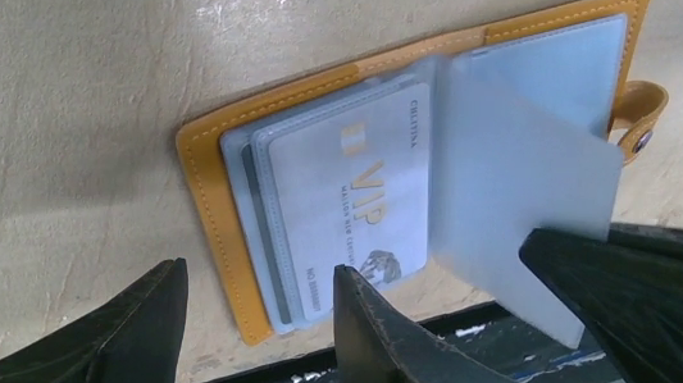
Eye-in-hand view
If the pale VIP credit card located at <350, 183> is to end up where the pale blue-grey sleeve located at <518, 178> is now, must it go left or right in the camera view? Format: JSON Answer: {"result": "right"}
If this photo were flipped top-to-bottom, on which side of centre would the pale blue-grey sleeve located at <518, 178> be: left or right? Format: JSON Answer: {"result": "right"}
